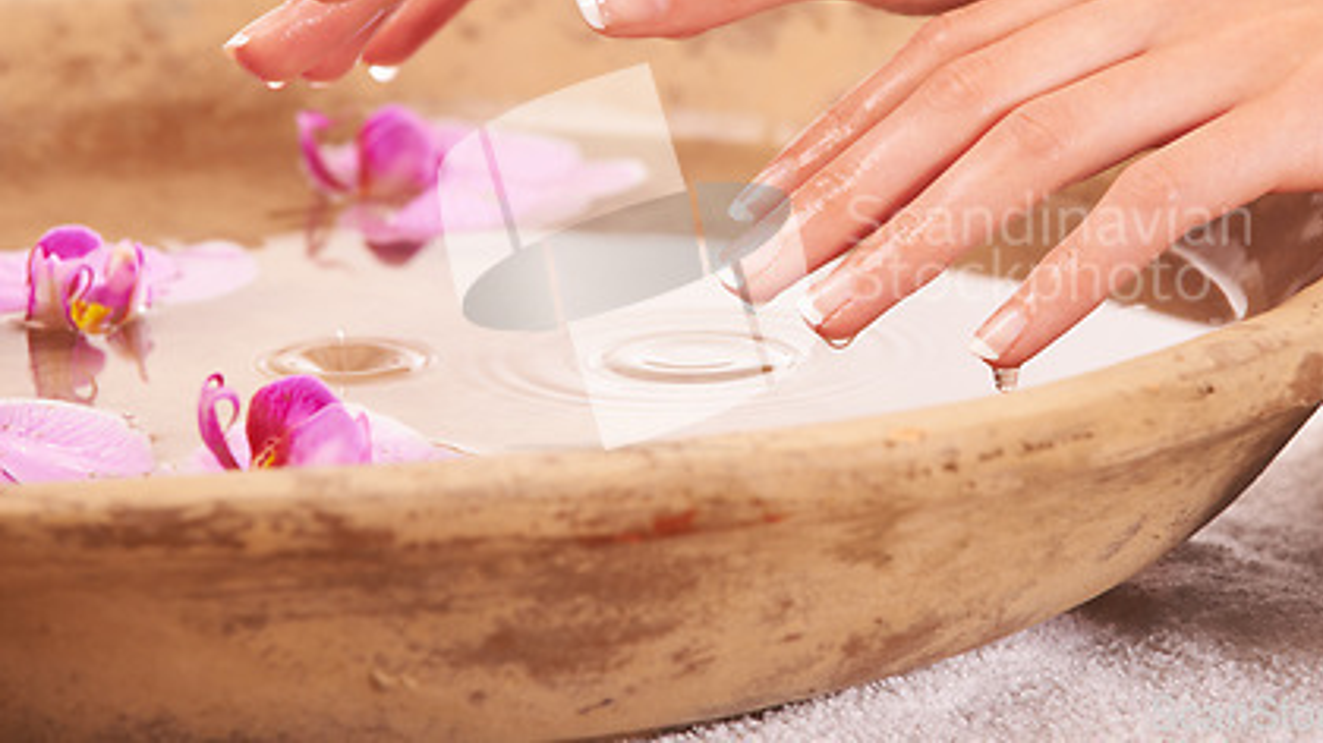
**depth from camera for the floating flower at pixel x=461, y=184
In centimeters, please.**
52 cm

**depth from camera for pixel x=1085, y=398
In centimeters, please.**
34 cm

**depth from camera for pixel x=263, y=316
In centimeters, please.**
46 cm

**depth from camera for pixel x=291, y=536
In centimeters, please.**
32 cm

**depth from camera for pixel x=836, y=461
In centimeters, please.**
33 cm

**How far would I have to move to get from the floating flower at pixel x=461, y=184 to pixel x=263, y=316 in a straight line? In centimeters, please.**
7 cm

